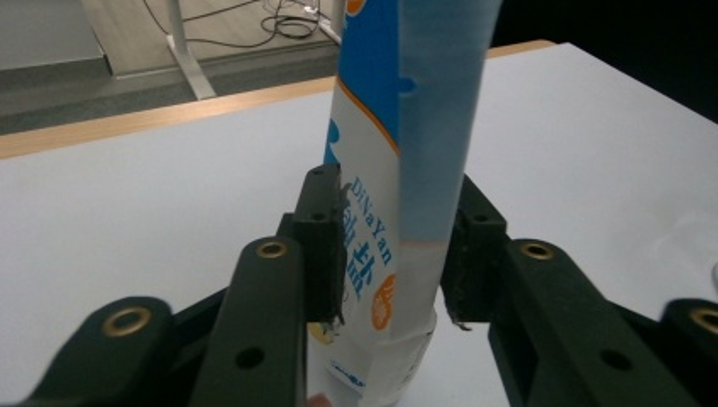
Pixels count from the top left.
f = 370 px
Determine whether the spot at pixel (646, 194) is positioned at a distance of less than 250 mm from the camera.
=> No.
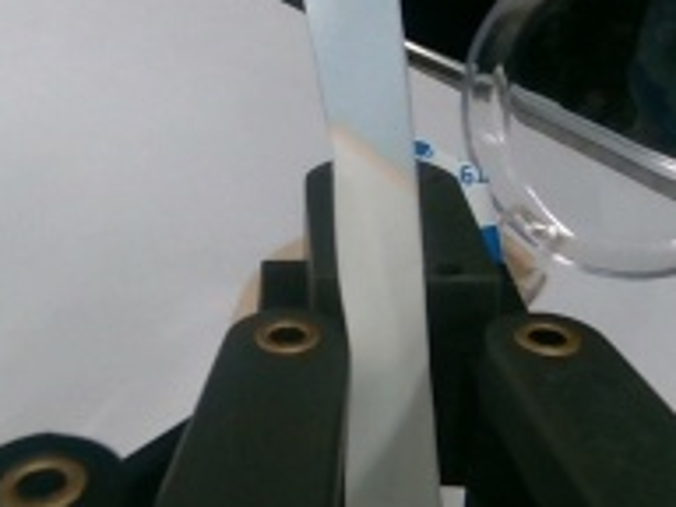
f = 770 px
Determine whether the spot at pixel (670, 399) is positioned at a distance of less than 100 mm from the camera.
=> No.
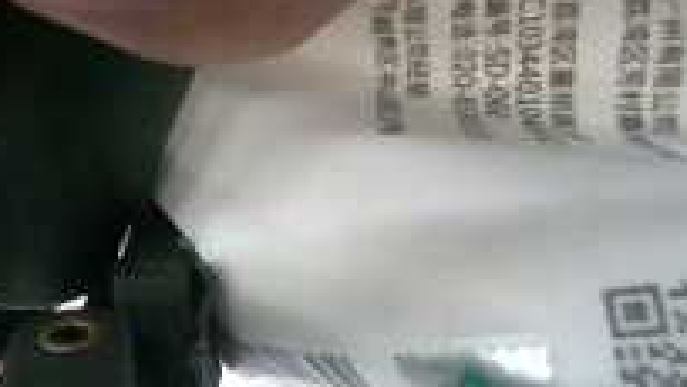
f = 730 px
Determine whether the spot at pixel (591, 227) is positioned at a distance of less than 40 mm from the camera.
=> No.
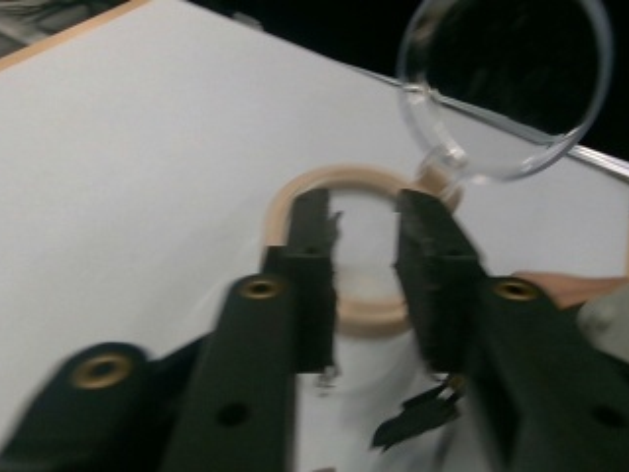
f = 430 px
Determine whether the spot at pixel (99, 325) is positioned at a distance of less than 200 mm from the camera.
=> No.
